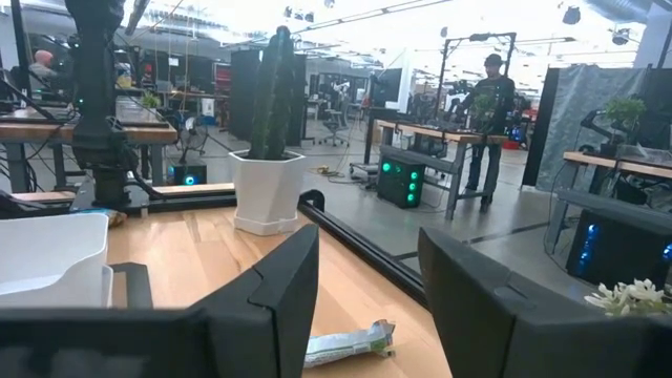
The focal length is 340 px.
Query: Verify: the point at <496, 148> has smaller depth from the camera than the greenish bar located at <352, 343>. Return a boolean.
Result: False
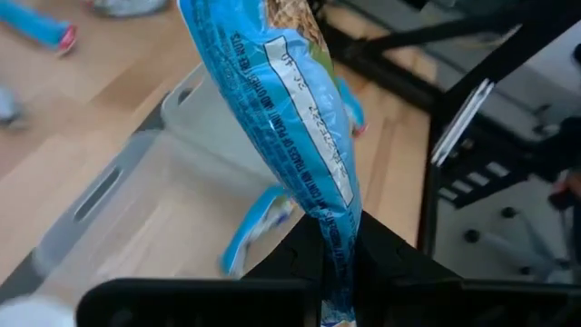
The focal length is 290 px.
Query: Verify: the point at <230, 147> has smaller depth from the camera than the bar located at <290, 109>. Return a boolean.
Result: False
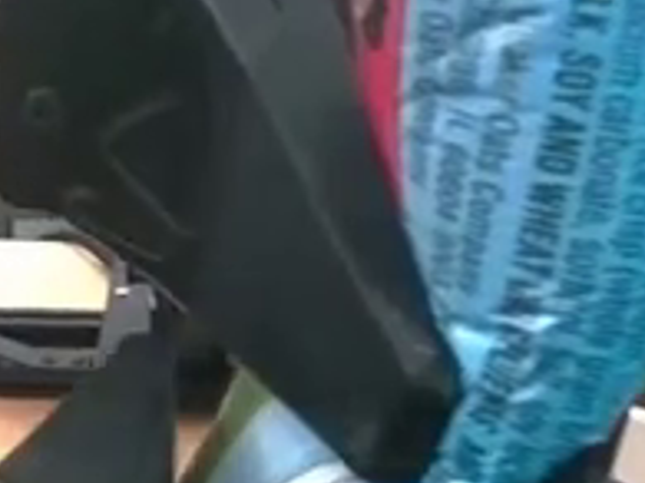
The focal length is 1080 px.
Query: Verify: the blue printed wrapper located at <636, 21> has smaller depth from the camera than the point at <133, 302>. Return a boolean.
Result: True
